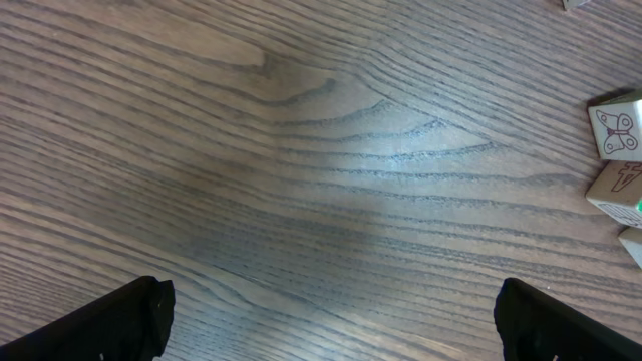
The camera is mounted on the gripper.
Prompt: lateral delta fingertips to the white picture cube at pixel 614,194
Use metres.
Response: 0.152 metres to the right

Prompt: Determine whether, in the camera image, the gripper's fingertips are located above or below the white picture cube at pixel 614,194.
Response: below

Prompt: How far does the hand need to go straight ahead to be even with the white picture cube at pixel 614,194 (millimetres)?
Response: 77 millimetres

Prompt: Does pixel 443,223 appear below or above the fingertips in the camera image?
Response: above

